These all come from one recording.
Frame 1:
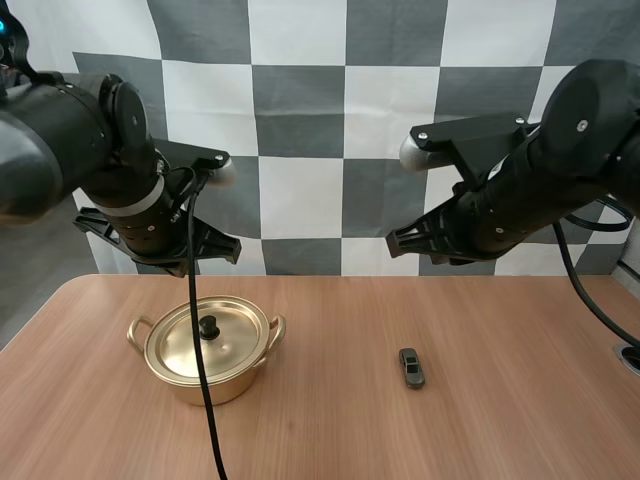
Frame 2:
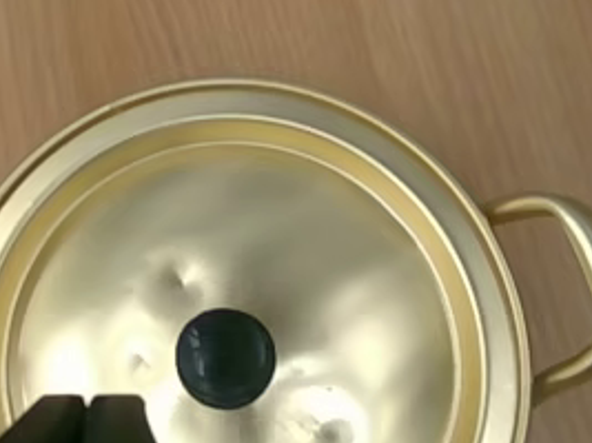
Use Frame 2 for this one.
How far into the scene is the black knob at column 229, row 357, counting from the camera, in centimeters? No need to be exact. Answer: 22 cm or so.
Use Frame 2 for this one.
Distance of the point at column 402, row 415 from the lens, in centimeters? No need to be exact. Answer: Roughly 25 cm from the viewpoint.
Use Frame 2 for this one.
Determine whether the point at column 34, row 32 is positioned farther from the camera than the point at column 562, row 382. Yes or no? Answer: yes
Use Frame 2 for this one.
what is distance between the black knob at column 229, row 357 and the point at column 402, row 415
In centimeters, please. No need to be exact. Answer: My estimate is 6 cm.
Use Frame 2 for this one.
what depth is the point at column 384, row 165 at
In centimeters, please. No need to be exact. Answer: The depth is 27 cm.
